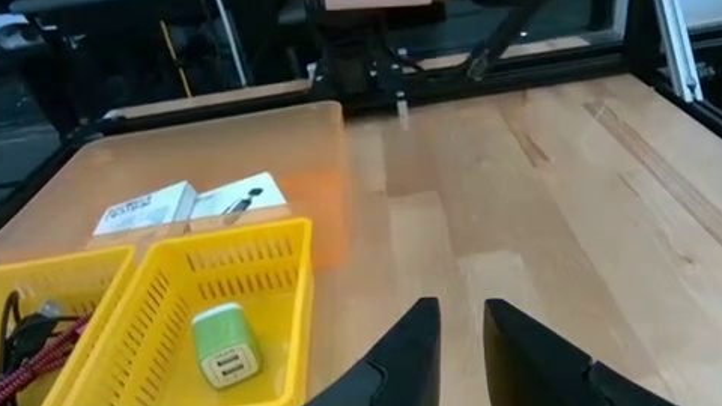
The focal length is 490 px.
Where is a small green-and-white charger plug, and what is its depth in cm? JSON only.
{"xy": [226, 345], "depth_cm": 27.8}
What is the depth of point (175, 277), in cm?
33.6
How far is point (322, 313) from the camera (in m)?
0.335
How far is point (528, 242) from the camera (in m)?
0.368
